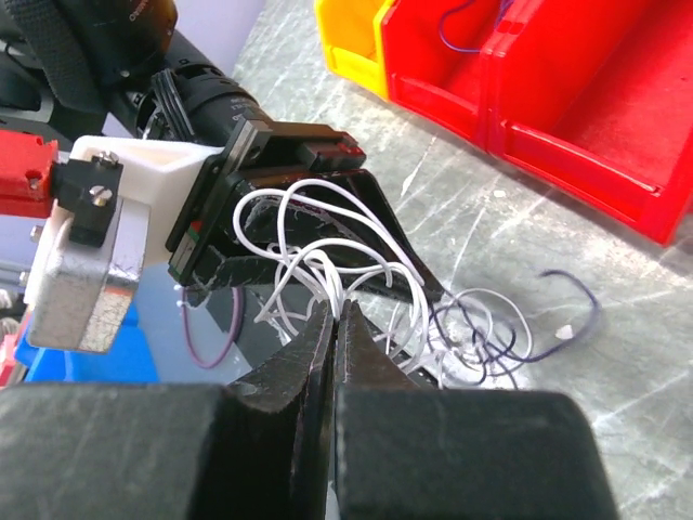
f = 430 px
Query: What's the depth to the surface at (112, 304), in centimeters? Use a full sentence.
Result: The camera is separated from the surface at (112, 304) by 12.5 cm.
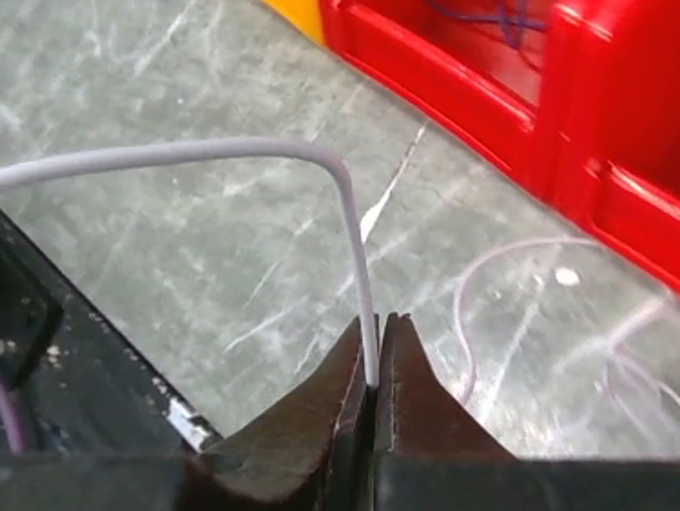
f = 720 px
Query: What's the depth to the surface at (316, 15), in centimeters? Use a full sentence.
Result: The camera is separated from the surface at (316, 15) by 27.5 cm.
